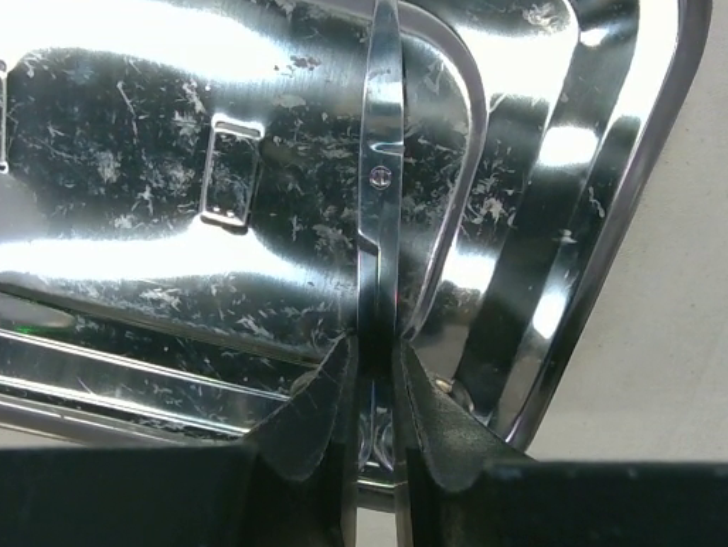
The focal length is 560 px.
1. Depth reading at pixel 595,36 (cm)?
12.2 cm
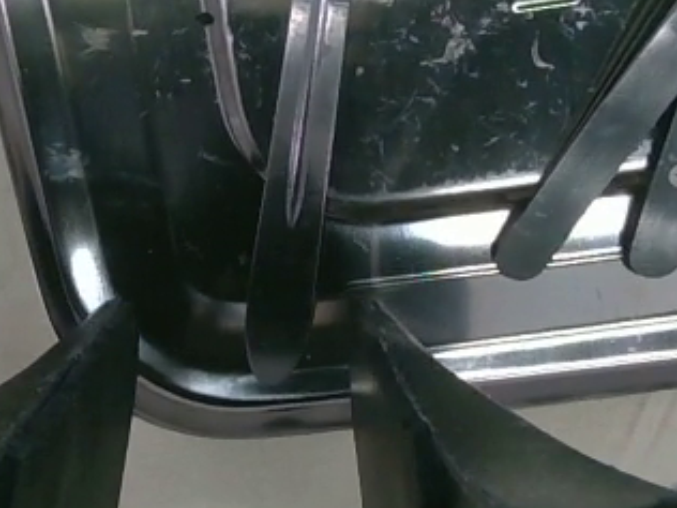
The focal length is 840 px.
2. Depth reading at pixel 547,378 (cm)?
16.5 cm
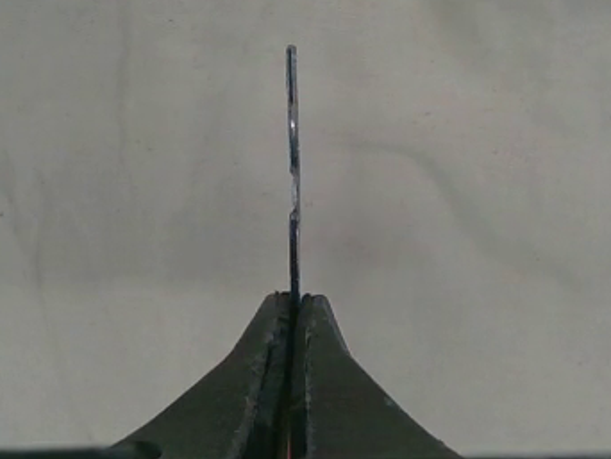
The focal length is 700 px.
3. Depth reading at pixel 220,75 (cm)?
16.1 cm
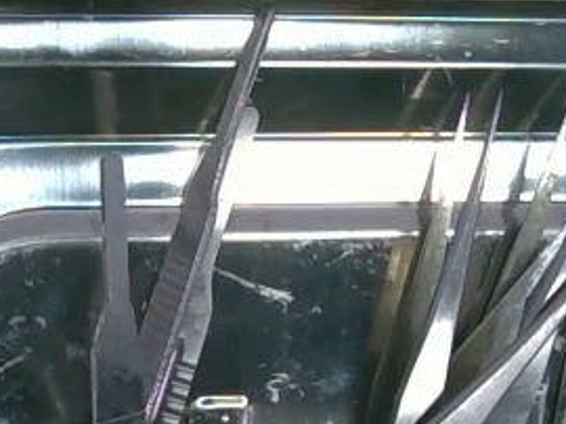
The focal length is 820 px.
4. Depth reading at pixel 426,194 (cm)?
15.7 cm
